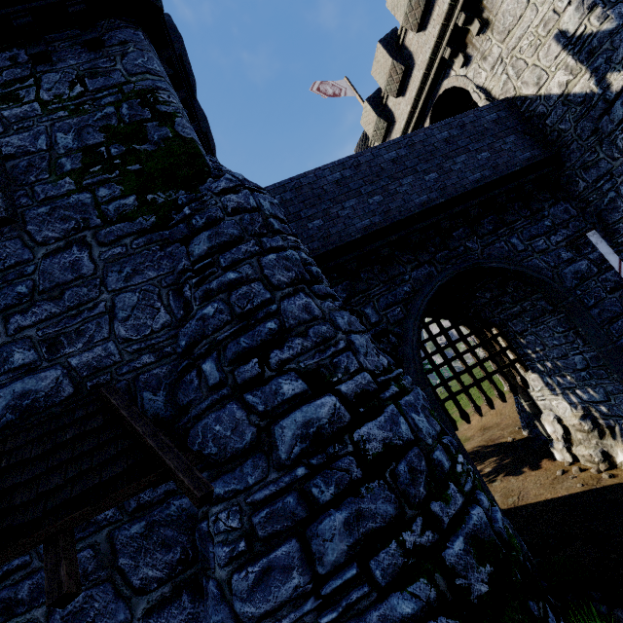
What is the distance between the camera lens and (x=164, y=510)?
12.5 feet

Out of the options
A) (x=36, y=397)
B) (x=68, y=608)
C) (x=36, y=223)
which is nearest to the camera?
(x=68, y=608)

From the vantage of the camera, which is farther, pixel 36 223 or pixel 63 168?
pixel 63 168

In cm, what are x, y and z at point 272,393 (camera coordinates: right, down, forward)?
(-47, 99, 373)

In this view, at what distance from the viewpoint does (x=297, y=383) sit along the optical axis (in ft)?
12.3

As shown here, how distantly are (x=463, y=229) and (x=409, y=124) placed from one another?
26.3 feet

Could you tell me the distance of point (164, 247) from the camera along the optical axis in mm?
4891

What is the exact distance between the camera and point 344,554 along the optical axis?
3051mm

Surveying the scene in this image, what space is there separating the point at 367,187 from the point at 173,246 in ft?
19.6

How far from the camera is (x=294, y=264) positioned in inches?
192

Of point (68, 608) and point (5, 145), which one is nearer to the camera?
point (68, 608)

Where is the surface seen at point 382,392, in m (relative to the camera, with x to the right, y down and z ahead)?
(0.92, 1.06, 4.05)

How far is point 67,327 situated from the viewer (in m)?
4.44

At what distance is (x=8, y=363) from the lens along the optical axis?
167 inches

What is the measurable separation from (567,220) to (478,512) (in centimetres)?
959

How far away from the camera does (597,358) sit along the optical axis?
27.8 ft

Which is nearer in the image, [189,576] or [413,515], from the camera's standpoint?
[413,515]

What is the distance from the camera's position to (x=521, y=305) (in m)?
9.75

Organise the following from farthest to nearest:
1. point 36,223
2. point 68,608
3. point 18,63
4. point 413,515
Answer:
point 18,63 → point 36,223 → point 68,608 → point 413,515

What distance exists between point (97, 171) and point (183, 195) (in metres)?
1.54

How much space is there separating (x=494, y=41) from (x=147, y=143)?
36.7ft

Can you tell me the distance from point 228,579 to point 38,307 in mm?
4387

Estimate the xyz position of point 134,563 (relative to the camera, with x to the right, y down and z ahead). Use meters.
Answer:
(-2.06, 2.93, 3.62)
